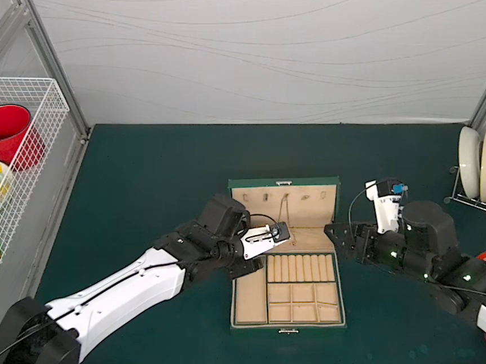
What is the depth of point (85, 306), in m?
0.472
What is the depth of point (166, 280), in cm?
56.0
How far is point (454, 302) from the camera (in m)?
0.559
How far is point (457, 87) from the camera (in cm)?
117.5
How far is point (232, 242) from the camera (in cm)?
72.9
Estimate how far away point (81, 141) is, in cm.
125.6
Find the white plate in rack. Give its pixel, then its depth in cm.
(469, 138), 98.0 cm
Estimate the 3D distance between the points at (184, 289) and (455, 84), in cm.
95.8
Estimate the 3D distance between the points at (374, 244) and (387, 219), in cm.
4.9
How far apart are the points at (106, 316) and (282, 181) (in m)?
0.446
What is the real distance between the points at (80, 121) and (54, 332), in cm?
88.3
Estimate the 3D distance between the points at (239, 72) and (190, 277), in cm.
66.5
